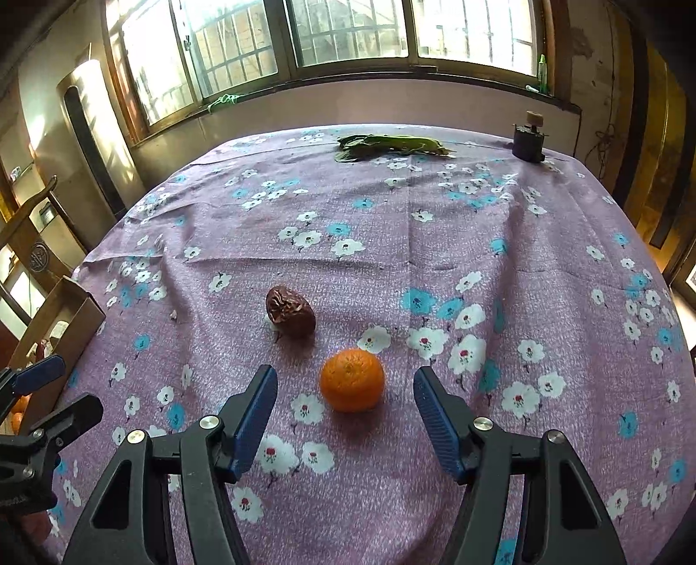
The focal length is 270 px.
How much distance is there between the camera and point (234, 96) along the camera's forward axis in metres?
1.01

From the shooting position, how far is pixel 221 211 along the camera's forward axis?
314 mm

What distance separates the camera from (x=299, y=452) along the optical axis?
0.415 feet

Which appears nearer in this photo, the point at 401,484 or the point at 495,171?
the point at 401,484

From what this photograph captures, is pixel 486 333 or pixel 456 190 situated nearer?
pixel 486 333

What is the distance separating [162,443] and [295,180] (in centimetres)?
35.2

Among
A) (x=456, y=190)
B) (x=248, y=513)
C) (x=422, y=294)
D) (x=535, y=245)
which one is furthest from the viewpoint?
(x=456, y=190)

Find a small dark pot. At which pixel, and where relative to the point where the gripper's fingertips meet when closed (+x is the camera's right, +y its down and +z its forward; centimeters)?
(527, 139), offset (30.9, -30.8, 18.0)

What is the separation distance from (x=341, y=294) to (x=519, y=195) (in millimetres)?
246

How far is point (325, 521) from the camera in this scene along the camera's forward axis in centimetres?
9.9

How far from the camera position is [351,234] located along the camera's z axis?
23.9 cm

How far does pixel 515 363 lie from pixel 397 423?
84 millimetres

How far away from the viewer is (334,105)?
97.3 centimetres

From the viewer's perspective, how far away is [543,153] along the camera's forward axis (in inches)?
13.67

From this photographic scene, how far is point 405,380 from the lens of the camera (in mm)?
144

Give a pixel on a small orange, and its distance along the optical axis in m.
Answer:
[353, 379], 0.127 m

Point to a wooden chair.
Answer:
(31, 226)

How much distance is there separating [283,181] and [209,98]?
152.8 centimetres

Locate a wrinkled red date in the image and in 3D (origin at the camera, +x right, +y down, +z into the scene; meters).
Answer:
(290, 311), at (-0.033, 0.007, 0.161)

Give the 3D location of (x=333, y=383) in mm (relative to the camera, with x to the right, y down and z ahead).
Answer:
(-5, 42, 130)

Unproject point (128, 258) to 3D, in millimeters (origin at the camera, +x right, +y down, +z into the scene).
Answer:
(-298, -57, 278)
